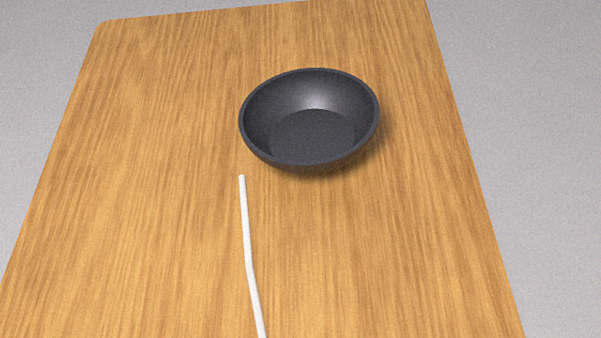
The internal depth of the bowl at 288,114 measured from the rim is 26 millimeters.
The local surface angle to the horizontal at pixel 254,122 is 57 degrees.
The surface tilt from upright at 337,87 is 28 degrees.
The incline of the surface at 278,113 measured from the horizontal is 45 degrees.
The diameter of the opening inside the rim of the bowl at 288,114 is 94 millimeters.
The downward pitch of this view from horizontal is 48 degrees.
